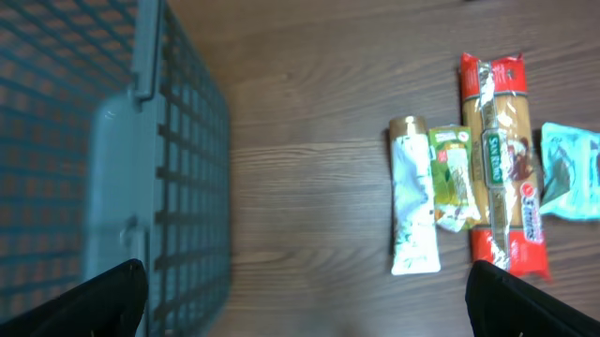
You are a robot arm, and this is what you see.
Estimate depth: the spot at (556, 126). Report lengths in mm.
413mm
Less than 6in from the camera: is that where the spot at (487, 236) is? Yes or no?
no
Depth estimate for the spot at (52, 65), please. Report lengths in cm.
40.9cm
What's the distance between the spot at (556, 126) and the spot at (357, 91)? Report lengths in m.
0.278m
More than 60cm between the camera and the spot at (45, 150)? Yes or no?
no
